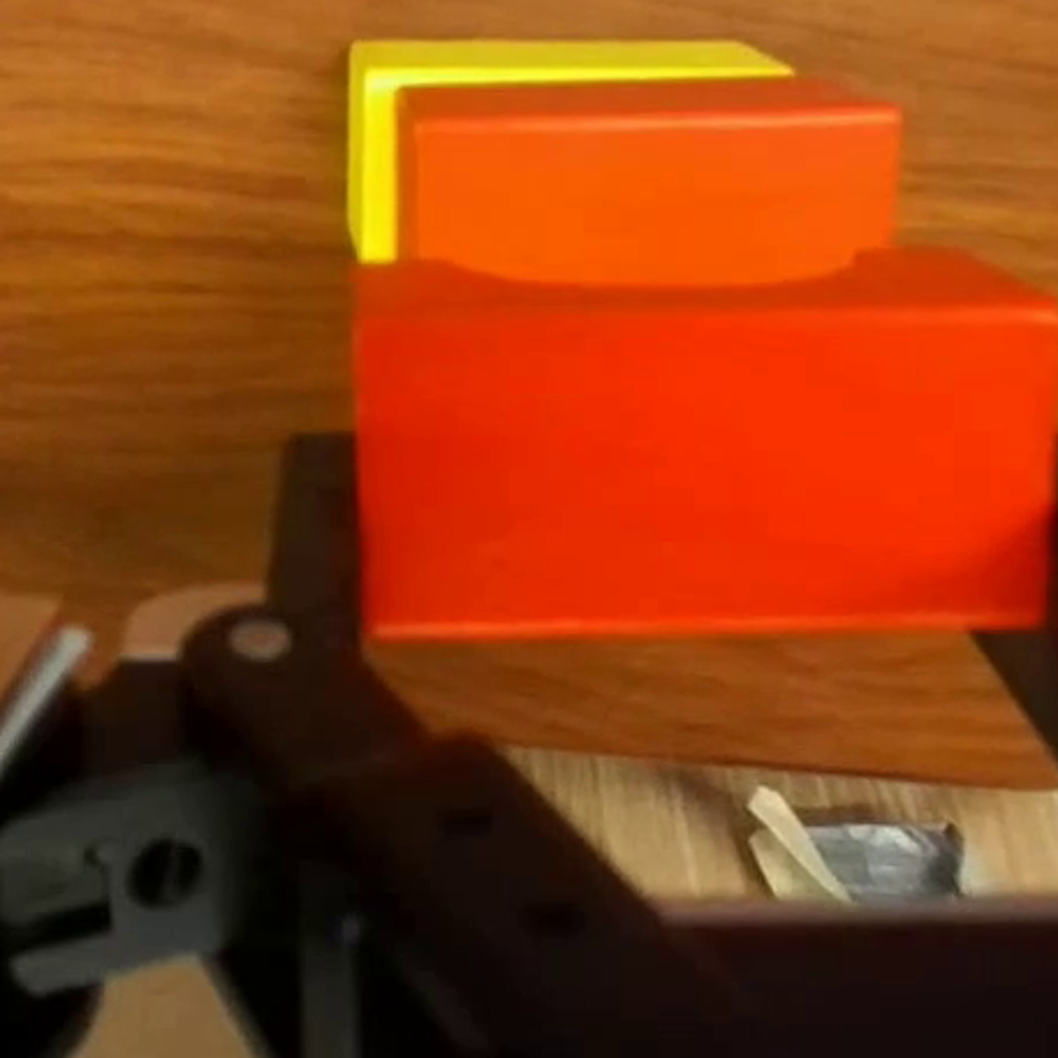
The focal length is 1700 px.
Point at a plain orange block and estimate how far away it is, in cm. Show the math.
Location: (660, 457)
Endpoints: (356, 452), (1057, 436)
Span in the image = √((1057 − 356)² + (452 − 436)²) = 701 px
True span ≈ 6.1 cm
Distance from the camera = focal length × true span ÷ span in the image = 1700 × 6.1 ÷ 701 = 14.8 cm
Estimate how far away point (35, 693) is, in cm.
11.2
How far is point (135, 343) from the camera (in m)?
0.277
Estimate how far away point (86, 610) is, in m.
0.291
